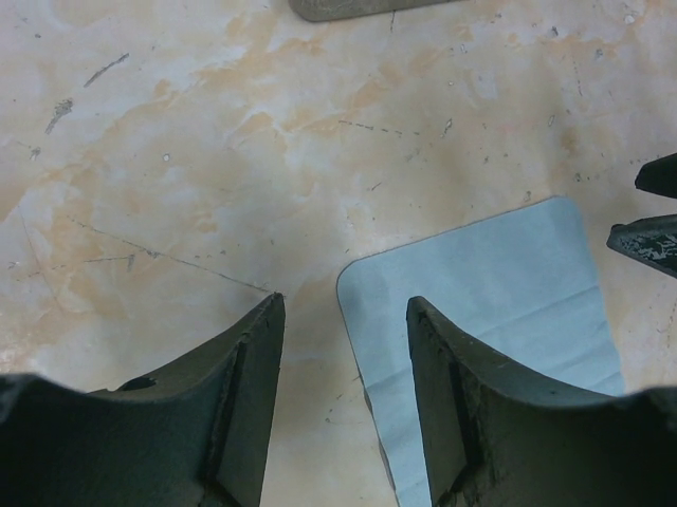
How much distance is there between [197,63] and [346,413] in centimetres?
15.0

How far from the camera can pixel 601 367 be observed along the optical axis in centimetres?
21.1

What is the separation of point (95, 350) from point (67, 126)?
0.258 ft

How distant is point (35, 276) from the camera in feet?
0.451

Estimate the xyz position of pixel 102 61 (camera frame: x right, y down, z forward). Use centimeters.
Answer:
(-8.7, -6.9, 14.6)

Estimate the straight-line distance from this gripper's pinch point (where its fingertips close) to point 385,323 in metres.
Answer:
0.033

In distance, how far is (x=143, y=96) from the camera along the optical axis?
15.0cm

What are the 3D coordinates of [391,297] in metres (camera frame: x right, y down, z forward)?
(0.021, 0.018, 0.177)

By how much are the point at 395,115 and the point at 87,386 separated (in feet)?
0.521

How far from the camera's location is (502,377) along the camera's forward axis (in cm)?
7.7

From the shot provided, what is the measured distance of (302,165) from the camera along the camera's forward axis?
6.59 inches

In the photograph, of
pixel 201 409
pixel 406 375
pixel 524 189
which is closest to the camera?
pixel 201 409

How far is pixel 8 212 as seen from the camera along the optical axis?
136 millimetres

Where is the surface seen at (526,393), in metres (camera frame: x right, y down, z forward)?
(0.029, 0.022, 0.065)

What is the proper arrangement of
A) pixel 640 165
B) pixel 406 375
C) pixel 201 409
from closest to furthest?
1. pixel 201 409
2. pixel 406 375
3. pixel 640 165

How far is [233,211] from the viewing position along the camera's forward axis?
15.8 centimetres

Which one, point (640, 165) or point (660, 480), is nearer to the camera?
point (660, 480)

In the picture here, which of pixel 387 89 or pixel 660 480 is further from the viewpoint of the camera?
pixel 387 89

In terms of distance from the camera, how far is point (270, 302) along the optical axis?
14.0cm

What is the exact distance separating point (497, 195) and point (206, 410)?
168 mm

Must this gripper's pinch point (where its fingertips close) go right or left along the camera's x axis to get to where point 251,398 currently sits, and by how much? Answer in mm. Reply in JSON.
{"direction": "left", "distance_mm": 24}

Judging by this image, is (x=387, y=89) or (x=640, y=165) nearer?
(x=387, y=89)

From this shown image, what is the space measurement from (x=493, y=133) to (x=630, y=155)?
90 mm

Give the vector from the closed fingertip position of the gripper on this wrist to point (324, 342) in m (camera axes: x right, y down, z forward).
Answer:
(-0.009, 0.017, 0.018)

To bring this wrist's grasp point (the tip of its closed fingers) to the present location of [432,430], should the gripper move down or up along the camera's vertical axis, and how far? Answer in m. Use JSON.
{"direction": "down", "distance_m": 0.027}

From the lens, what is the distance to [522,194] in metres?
0.200

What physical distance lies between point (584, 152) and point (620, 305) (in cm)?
8.3
